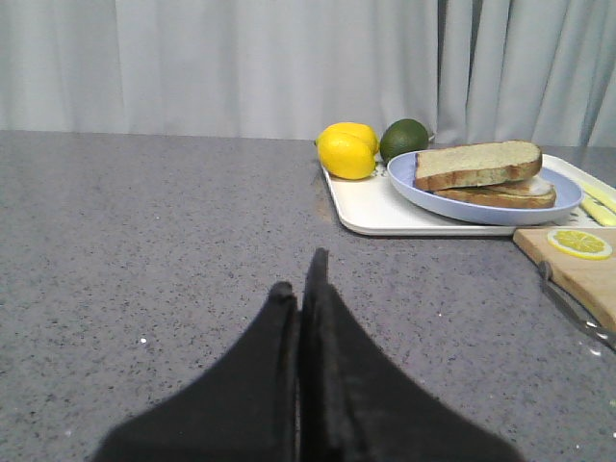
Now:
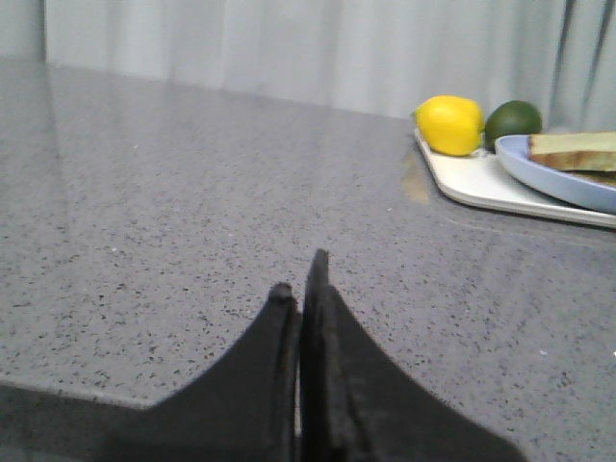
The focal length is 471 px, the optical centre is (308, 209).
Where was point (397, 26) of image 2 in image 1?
[290, 56]
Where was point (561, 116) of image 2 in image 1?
[449, 121]
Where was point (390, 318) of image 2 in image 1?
hidden
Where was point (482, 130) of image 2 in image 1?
[377, 151]
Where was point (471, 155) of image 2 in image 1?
[370, 176]
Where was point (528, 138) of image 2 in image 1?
[416, 156]
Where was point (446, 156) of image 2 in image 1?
[347, 181]
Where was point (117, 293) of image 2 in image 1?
[48, 403]
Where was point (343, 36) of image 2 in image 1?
[241, 69]
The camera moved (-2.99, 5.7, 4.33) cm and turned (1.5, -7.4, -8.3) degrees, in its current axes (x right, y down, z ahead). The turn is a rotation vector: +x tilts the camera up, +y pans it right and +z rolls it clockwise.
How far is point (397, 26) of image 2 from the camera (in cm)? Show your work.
In image 1: (290, 56)
Lens distortion: small
With the camera's turn undone = (290, 56) rotated by (-1.5, 7.4, 8.3) degrees = (372, 72)
Parallax in y = 72 - 26 = 46 px
Pixels from centre = 72 - 209 = -137 px
Depth = (focal length × move down - pixels from centre × move ahead) / parallax = (471 × 5.7 - (-137) × 4.33) / 46 = (2684.7 - (-593.21)) / 46 = 3277.91 / 46 = 71.3 cm
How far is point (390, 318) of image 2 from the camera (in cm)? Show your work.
In image 1: hidden, so can't triangulate
Estimated depth ≈ 26.4 cm
